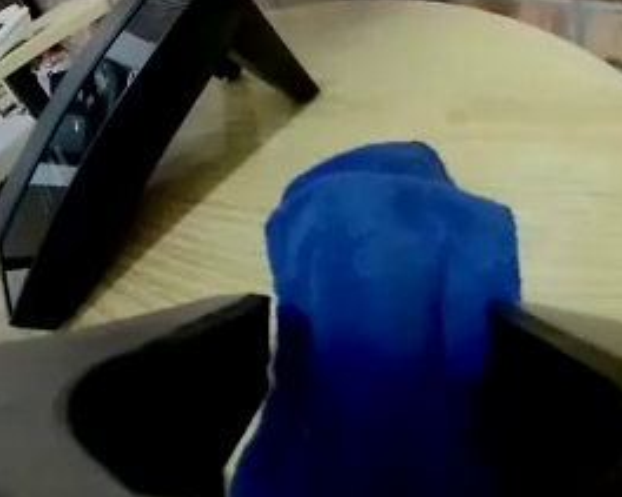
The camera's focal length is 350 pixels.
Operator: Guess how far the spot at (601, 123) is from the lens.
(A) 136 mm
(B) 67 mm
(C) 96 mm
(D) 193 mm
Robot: (A)
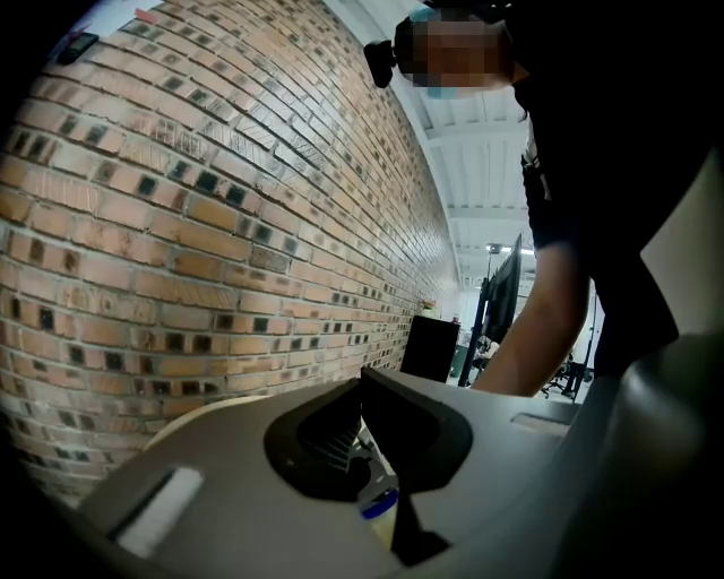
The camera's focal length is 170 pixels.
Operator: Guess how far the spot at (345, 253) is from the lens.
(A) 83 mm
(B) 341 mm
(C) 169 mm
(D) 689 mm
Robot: (D)
